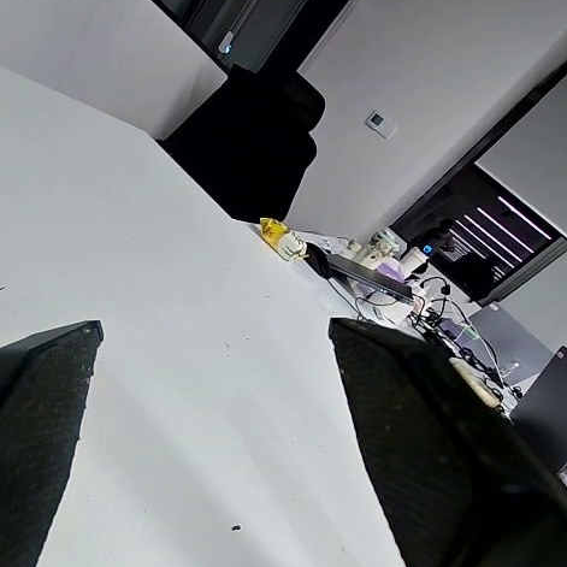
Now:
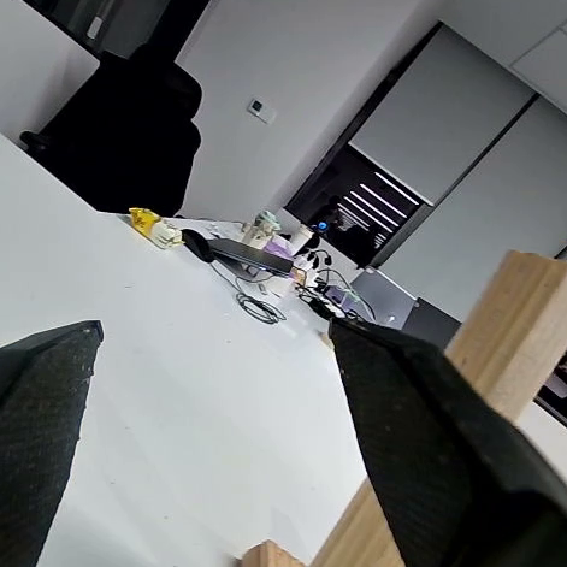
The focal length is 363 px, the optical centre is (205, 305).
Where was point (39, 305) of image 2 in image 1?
[207, 304]
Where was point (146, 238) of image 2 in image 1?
[271, 249]
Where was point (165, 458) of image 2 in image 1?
[333, 481]
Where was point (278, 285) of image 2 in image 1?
[397, 311]
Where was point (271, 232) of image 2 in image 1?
[388, 253]
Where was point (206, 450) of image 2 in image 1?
[365, 481]
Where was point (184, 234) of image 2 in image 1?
[308, 247]
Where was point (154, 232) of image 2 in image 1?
[281, 244]
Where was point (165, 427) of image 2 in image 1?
[326, 448]
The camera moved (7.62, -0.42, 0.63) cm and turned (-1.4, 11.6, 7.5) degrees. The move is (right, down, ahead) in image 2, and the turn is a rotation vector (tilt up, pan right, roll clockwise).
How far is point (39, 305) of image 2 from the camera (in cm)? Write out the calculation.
Match in image 1: (207, 304)
Lens distortion: small
Corrected for the turn = (207, 304) rotated by (1.4, -11.6, -7.5) degrees = (132, 300)
Disparity in x = 132 − 39 = 93 px
Pixels from centre = 132 − 205 = -73 px
Depth = (focal length × move right − pixels from centre × move ahead) ÷ disparity = (363 × 7.62 − (-73) × 0.63) ÷ 93 = (2766.06 − (-45.99)) ÷ 93 = 2812.05 ÷ 93 = 30.2 cm
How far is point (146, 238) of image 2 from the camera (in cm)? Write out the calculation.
Match in image 1: (271, 249)
Lens distortion: small
Corrected for the turn = (271, 249) rotated by (1.4, -11.6, -7.5) degrees = (189, 237)
Disparity in x = 189 − 146 = 43 px
Pixels from centre = 189 − 205 = -16 px
Depth = (focal length × move right − pixels from centre × move ahead) ÷ disparity = (363 × 7.62 − (-16) × 0.63) ÷ 43 = (2766.06 − (-10.08)) ÷ 43 = 2776.14 ÷ 43 = 64.6 cm
